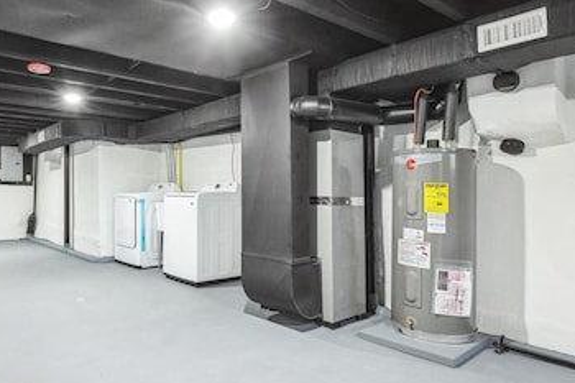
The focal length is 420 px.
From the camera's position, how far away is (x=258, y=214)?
10.6ft

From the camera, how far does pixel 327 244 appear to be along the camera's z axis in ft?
10.6

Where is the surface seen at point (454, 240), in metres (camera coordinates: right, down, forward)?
(1.01, 0.31, 2.85)

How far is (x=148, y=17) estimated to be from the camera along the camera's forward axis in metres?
2.05

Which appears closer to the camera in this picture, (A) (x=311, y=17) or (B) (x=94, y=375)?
(B) (x=94, y=375)

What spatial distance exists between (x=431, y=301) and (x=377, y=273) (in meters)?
0.77

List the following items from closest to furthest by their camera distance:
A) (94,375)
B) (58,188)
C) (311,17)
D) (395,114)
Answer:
(94,375)
(311,17)
(395,114)
(58,188)

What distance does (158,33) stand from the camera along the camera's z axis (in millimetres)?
2269

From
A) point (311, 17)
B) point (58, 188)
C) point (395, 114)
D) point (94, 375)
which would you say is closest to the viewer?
point (94, 375)

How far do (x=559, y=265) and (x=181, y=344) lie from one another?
2.38 meters

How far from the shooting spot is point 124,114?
507 centimetres

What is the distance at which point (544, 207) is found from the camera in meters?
2.87

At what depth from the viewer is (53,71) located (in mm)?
3270

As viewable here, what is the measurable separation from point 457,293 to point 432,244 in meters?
0.33

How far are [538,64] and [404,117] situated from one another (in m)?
0.93

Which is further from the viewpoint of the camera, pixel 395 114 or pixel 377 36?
pixel 395 114

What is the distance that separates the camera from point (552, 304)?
286 centimetres

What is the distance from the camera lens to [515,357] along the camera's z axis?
110 inches

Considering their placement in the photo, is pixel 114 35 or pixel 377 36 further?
pixel 377 36

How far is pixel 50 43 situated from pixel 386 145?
8.98 ft

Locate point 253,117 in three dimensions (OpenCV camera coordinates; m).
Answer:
(-0.29, -0.58, 3.26)

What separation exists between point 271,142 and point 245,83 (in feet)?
1.83

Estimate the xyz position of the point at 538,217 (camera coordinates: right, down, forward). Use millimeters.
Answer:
(1507, 164, 2897)
